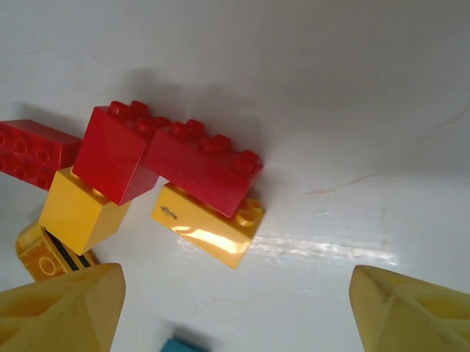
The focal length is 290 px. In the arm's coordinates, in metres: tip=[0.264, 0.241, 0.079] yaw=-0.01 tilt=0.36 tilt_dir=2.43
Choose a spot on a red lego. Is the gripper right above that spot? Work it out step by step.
Red lego: at (34, 149)
Where the gripper would land: (263, 226)
Error right in the image: about -0.134 m
Error up in the image: about 0.031 m
Image right, in the arm's axes = (cos(yaw), sin(yaw)) = (cos(-0.01), sin(-0.01)) = (1.000, -0.010)
Image up, in the arm's axes = (-sin(yaw), cos(yaw)) = (0.010, 1.000)
Move = error right * image right + error up * image up = -0.134 * (1.000, -0.010) + 0.031 * (0.010, 1.000) = (-0.134, 0.032) m
Goal = tip + move = (0.264, 0.241) + (-0.134, 0.032) = (0.130, 0.273) m
Distance to move = sqrt((-0.134)^2 + 0.032^2) = 0.138 m
Lined up (within 0.02 m)? 0.138 >= 0.02, so no
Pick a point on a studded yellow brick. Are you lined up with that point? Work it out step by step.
Studded yellow brick: at (81, 216)
Where the gripper would land: (263, 226)
Error right in the image: about -0.096 m
Error up in the image: about -0.002 m
Image right, in the arm's axes = (cos(yaw), sin(yaw)) = (cos(-0.01), sin(-0.01)) = (1.000, -0.010)
Image up, in the arm's axes = (-sin(yaw), cos(yaw)) = (0.010, 1.000)
Move = error right * image right + error up * image up = -0.096 * (1.000, -0.010) + (-0.002) * (0.010, 1.000) = (-0.096, -0.001) m
Goal = tip + move = (0.264, 0.241) + (-0.096, -0.001) = (0.168, 0.240) m
Distance to move = sqrt((-0.096)^2 + (-0.001)^2) = 0.096 m
Lined up (within 0.02 m)? 0.096 >= 0.02, so no
